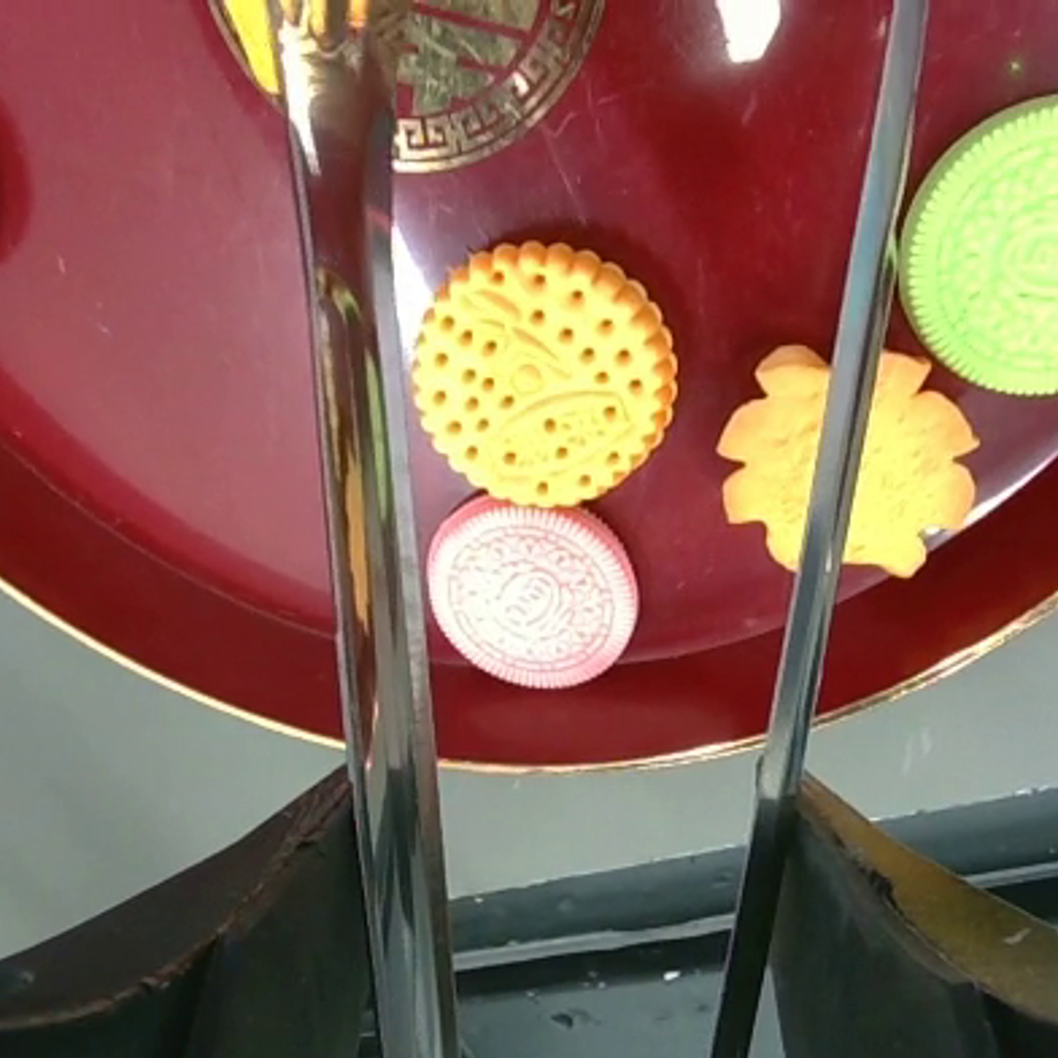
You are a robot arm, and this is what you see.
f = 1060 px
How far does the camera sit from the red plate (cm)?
Looks like 23 cm.
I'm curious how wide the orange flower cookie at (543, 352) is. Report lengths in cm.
My estimate is 5 cm.
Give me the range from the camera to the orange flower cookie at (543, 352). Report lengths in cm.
The depth is 18 cm.
